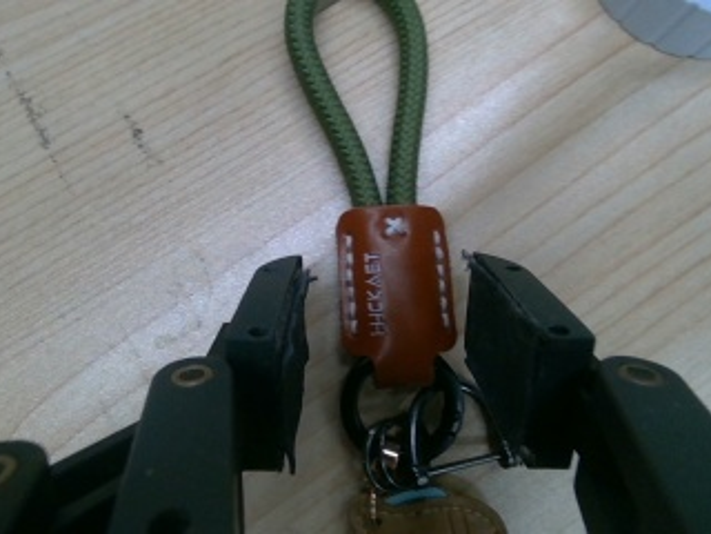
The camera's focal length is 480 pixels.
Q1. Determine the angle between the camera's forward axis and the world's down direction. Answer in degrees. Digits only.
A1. 6

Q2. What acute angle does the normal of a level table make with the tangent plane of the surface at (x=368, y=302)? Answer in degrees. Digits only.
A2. 76

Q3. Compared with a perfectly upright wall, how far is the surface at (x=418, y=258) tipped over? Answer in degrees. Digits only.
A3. 80

